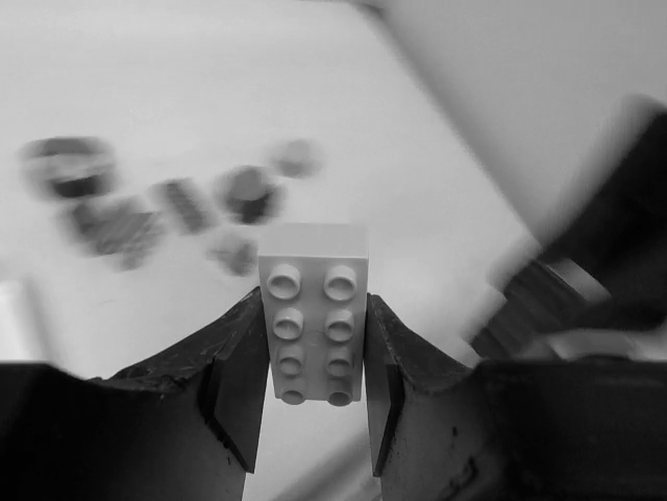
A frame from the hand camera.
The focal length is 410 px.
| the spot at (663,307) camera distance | 19 cm |
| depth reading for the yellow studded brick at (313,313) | 12 cm |
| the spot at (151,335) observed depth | 39 cm |
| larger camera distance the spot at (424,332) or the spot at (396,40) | the spot at (396,40) |
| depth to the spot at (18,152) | 42 cm |
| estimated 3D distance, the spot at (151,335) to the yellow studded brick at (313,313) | 32 cm |
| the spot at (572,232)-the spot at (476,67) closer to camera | the spot at (572,232) |
